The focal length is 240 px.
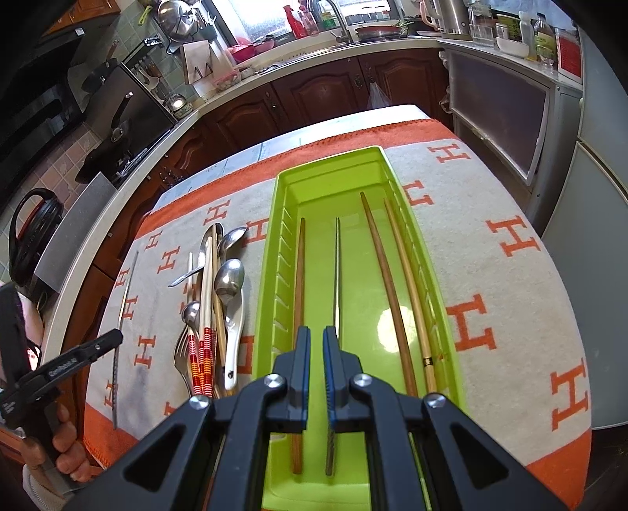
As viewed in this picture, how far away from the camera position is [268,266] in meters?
0.183

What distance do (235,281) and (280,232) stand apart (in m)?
0.062

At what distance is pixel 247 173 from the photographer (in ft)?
1.268

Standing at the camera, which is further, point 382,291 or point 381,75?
point 381,75

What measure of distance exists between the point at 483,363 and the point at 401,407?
4.38 inches

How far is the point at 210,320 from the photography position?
0.694 ft

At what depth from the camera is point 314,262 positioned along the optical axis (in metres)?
0.224

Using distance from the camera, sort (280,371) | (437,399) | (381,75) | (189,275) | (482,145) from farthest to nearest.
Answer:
1. (381,75)
2. (482,145)
3. (189,275)
4. (280,371)
5. (437,399)

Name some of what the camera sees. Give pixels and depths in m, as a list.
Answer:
- fork (182, 353): 0.208 m
- table (243, 155): 0.457 m
- white ceramic spoon (235, 346): 0.183 m

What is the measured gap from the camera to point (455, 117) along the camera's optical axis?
75.2cm

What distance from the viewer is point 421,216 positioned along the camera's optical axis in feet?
0.702

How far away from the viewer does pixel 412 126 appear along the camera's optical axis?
313mm

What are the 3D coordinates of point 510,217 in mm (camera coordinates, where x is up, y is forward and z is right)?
(54, 177, 195)

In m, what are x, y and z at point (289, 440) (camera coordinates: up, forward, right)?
(-0.120, 0.139, -0.018)

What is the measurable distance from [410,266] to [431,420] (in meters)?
0.141

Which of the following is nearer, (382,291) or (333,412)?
(333,412)

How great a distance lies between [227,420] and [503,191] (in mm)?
305

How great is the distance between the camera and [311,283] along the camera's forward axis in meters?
0.212
